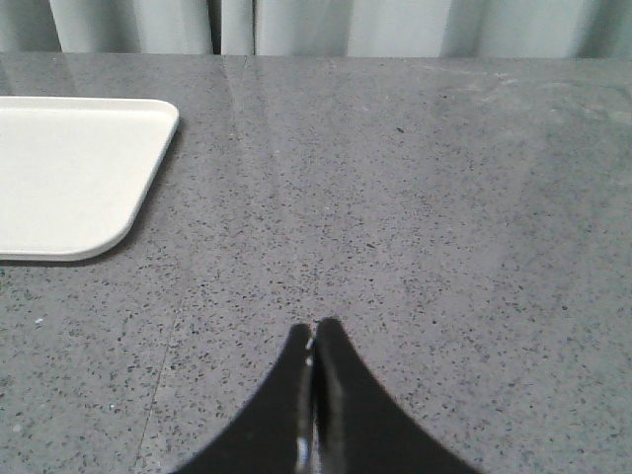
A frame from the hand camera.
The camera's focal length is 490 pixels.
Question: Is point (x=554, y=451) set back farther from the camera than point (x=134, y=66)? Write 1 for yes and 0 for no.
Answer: 0

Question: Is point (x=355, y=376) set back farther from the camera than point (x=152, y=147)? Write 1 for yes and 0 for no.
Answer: 0

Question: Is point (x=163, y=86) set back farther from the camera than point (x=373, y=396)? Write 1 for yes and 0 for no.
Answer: 1

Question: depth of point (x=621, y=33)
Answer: The camera's distance to point (x=621, y=33) comes out to 614 mm.

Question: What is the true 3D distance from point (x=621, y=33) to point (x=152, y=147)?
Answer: Point (x=621, y=33) and point (x=152, y=147) are 586 mm apart.

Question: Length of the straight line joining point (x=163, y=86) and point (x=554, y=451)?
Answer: The straight-line distance between point (x=163, y=86) and point (x=554, y=451) is 486 mm.

